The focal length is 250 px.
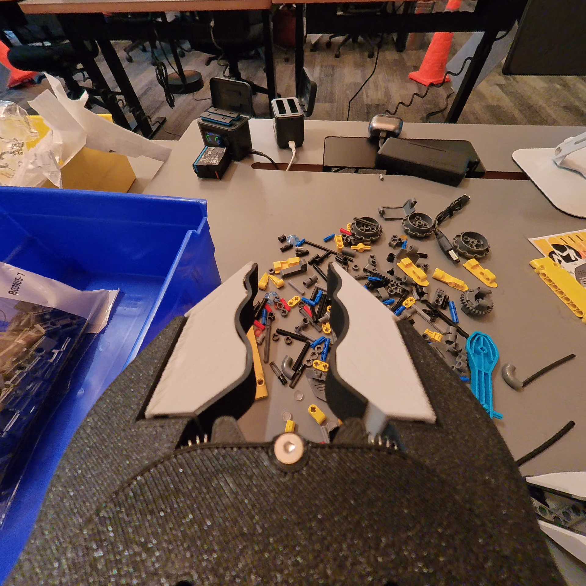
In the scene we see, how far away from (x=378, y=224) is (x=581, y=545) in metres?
0.290

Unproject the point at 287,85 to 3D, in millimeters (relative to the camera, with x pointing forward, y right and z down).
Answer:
(2490, -54, -2100)

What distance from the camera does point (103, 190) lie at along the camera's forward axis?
391mm

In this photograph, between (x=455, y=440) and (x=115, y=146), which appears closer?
(x=455, y=440)

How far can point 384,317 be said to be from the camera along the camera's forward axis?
9.5 cm

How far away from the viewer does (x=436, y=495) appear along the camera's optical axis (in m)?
0.045

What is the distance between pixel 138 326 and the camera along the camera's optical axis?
251 mm

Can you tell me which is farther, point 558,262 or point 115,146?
point 115,146

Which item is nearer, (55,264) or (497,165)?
(55,264)

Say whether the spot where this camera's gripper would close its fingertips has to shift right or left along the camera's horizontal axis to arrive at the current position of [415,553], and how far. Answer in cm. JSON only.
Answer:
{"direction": "right", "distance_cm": 1.9}

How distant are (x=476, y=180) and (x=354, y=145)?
0.203 metres

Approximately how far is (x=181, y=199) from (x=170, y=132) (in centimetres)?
239.9

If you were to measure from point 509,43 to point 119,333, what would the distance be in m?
2.384

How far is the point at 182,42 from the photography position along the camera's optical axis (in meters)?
3.259

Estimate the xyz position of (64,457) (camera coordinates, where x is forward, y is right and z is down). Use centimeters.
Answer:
(5.5, -5.1, 3.7)

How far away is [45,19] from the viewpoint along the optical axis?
1.468m

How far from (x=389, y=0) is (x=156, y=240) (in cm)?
154.0

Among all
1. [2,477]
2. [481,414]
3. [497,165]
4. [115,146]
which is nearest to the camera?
[481,414]

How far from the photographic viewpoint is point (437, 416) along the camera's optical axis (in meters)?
0.062

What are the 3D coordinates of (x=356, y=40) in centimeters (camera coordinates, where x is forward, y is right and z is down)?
(315.0, 80.8, -324.0)

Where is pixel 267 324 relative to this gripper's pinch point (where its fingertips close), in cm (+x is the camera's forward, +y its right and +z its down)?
(9.3, -2.5, 4.6)

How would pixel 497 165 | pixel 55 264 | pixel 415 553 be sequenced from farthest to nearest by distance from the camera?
pixel 497 165 → pixel 55 264 → pixel 415 553

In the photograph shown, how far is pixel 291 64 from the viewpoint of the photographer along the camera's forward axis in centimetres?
281.7

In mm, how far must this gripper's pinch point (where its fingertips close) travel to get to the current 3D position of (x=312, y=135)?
417

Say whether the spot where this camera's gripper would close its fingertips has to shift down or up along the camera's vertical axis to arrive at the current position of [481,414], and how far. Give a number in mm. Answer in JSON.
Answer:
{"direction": "down", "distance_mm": 45}

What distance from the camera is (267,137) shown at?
0.457m

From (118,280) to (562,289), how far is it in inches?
19.01
